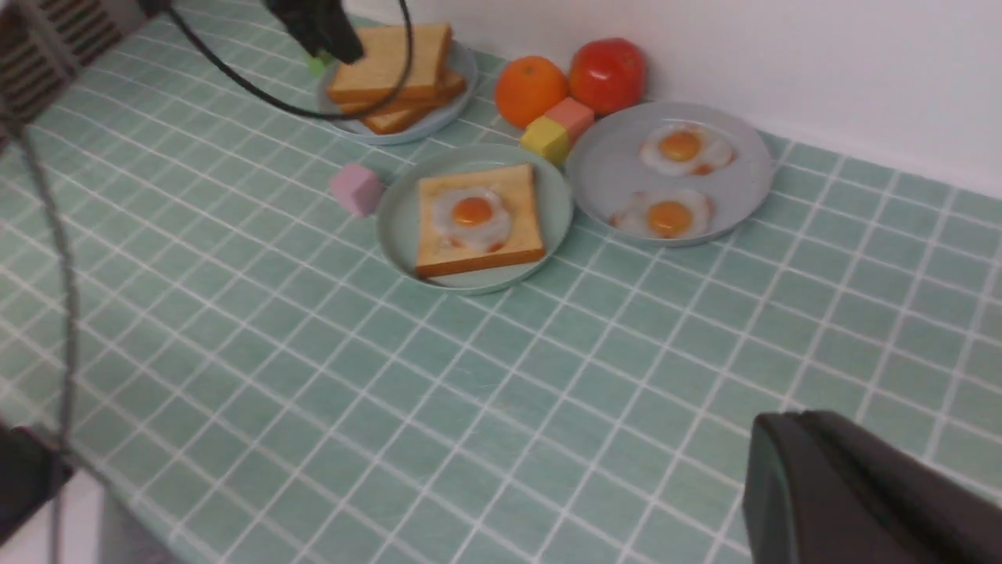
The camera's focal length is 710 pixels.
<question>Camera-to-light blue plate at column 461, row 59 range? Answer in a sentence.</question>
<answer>The z-distance from the camera to the light blue plate at column 461, row 59 is 822 millimetres.</answer>
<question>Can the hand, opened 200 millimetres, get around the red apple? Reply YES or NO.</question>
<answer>YES.</answer>
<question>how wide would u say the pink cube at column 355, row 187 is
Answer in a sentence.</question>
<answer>The pink cube at column 355, row 187 has a width of 48 millimetres.</answer>
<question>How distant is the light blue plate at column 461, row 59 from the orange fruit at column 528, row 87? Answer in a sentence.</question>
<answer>Taking depth into account, the orange fruit at column 528, row 87 and the light blue plate at column 461, row 59 are 149 millimetres apart.</answer>
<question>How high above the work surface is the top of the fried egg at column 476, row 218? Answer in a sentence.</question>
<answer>The top of the fried egg at column 476, row 218 is 33 millimetres above the work surface.</answer>
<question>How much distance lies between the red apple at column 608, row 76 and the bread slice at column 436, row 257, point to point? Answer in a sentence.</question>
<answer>Going straight from the red apple at column 608, row 76 to the bread slice at column 436, row 257 covers 243 millimetres.</answer>
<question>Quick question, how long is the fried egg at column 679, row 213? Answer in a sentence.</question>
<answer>End to end, the fried egg at column 679, row 213 spans about 87 millimetres.</answer>
